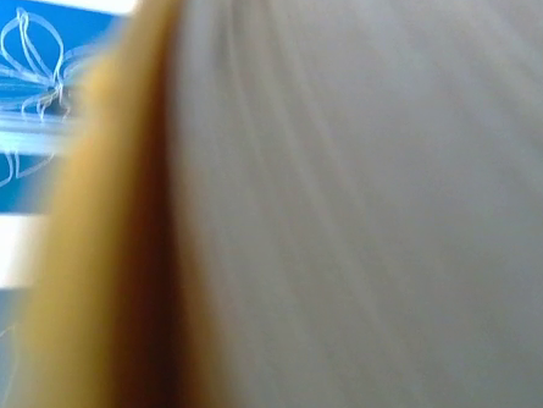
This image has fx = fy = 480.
What depth does the camera see pixel <11, 32> at? (in m)
0.573

What's the depth of pixel <12, 14> in this frame? (in m)
0.548

What distance separates pixel <50, 65> from pixel <12, 14>? (in m)
0.090

